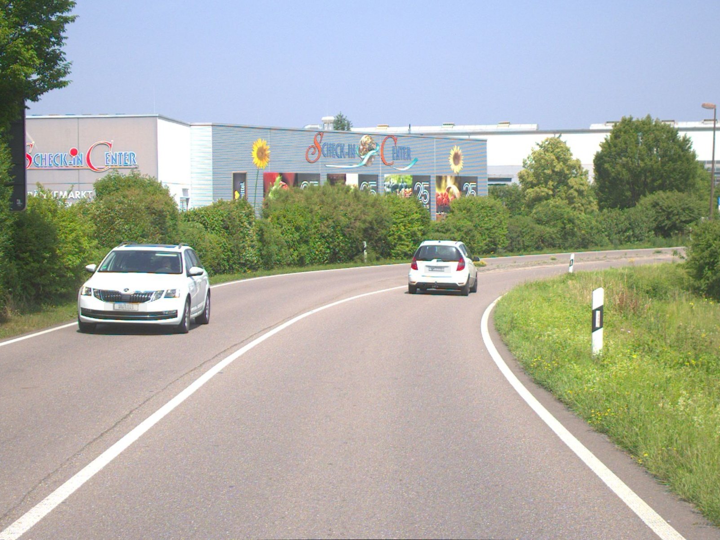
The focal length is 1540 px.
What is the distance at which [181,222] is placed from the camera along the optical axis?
44.4m

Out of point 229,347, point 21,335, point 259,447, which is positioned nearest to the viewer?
point 259,447

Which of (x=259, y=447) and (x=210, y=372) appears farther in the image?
(x=210, y=372)

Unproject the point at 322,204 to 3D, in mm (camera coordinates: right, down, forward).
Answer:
(-1566, -2742, 64363)

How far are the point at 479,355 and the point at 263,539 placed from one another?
13575 mm

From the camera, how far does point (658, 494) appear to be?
9.70 m

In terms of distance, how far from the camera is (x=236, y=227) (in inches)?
2102

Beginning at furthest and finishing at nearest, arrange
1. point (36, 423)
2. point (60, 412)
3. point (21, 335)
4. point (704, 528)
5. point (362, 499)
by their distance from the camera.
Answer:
point (21, 335) → point (60, 412) → point (36, 423) → point (362, 499) → point (704, 528)

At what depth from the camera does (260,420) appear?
44.4 ft

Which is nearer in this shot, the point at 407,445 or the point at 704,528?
the point at 704,528

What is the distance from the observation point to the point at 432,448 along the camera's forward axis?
11842 mm

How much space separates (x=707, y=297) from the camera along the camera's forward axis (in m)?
60.0

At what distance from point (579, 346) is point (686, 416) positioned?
746 centimetres

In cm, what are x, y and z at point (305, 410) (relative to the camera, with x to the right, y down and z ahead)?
(-51, 131, 1451)

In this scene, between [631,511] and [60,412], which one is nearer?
[631,511]

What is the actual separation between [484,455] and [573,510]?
7.88 feet

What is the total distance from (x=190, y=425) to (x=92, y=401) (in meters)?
2.29

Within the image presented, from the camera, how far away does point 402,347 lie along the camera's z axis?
22961 millimetres

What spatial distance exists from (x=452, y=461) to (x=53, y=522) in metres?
3.43

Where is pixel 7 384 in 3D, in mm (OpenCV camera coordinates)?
(-3804, 1227, 16679)

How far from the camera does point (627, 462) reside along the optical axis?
11042 millimetres

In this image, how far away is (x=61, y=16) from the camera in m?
26.0

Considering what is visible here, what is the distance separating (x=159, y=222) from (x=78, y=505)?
33.5 m
